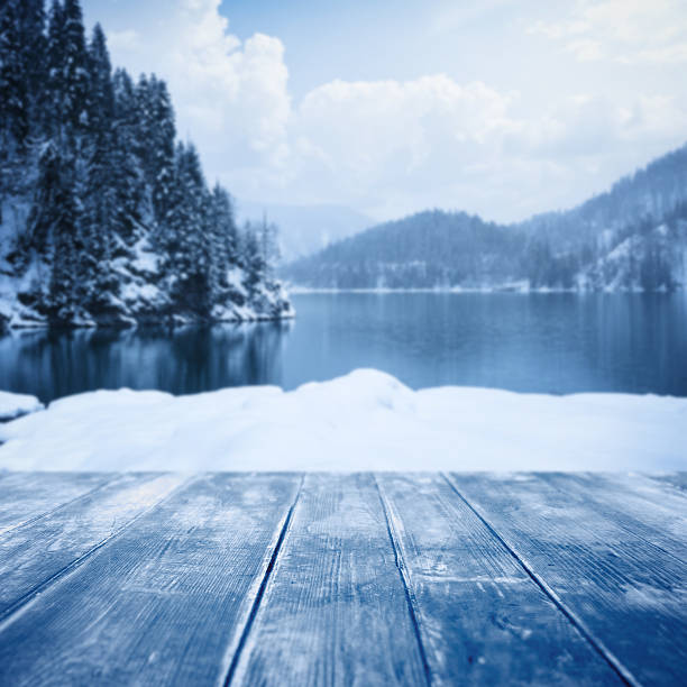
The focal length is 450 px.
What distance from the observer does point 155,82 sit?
54.1 m

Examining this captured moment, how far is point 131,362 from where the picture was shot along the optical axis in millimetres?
26281

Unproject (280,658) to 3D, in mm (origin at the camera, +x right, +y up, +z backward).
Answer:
(-145, -718, -1032)

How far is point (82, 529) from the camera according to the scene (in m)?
1.76

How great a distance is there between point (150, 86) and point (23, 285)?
27.4m

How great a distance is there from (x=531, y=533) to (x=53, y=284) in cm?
5368

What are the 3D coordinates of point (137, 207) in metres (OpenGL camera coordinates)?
(-23.32, 15.44, -51.25)

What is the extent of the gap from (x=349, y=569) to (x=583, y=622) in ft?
2.13

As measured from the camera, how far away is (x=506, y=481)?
2432 mm

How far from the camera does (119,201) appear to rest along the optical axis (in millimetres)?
49625

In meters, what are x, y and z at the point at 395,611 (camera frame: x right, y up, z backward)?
(0.14, -0.71, -1.21)

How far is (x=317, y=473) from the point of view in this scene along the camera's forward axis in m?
2.60

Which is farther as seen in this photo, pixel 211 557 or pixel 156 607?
pixel 211 557

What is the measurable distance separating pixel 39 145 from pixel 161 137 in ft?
40.4

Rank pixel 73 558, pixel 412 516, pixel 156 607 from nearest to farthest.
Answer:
pixel 156 607 < pixel 73 558 < pixel 412 516

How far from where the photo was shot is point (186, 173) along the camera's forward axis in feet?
174

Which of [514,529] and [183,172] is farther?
[183,172]

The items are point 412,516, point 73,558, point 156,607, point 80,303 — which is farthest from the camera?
point 80,303

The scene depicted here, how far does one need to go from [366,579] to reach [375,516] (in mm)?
526

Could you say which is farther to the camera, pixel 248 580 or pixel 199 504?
pixel 199 504

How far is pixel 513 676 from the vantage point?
0.96 metres

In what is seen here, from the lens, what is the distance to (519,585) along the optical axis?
1343 mm

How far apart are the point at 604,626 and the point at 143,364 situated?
27.4 m
